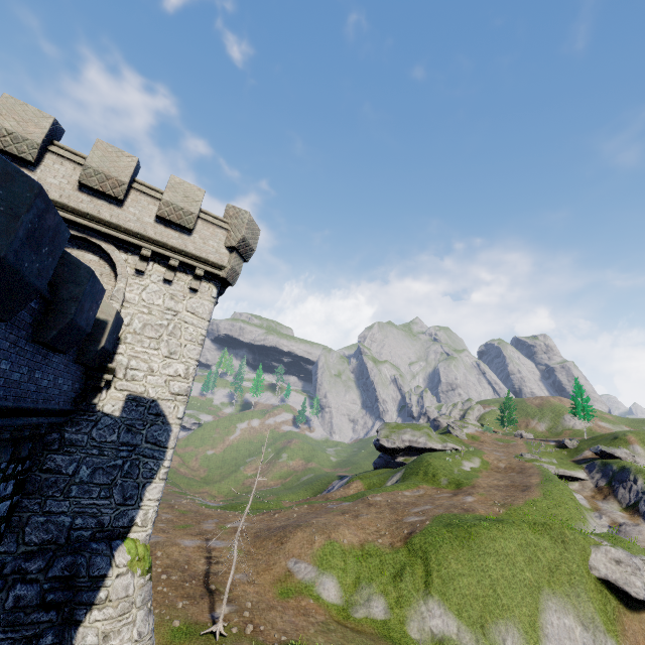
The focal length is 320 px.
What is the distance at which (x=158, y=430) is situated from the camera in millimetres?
11492

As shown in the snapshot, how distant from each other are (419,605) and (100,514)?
1957 cm

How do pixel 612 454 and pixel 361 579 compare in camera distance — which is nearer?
pixel 361 579

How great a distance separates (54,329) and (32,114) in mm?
8884

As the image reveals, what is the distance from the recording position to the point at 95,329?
31.2 ft

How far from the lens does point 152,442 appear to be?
37.1 ft

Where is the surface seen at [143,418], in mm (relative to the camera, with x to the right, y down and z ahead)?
(-6279, 3378, 11320)

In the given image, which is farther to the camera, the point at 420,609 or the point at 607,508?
the point at 607,508

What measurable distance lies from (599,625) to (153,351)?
28.9m

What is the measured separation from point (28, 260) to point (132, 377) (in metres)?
7.68

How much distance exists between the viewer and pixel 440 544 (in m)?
22.4

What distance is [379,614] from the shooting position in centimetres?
1928

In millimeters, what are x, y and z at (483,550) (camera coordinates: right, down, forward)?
(10771, 15295, 21609)

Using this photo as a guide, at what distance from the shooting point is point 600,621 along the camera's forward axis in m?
19.1

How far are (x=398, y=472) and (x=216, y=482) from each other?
50.1 m

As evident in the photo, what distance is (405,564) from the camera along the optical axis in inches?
854

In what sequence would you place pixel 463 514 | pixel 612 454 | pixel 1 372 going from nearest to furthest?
pixel 1 372 → pixel 463 514 → pixel 612 454

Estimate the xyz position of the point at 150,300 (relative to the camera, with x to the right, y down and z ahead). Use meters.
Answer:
(-6.51, -0.82, 12.23)

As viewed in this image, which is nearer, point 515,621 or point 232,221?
point 232,221

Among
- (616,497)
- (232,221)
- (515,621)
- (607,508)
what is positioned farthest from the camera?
(616,497)

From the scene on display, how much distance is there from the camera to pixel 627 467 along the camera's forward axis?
125 feet

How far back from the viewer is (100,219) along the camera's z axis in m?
11.4

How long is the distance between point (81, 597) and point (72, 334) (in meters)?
7.72
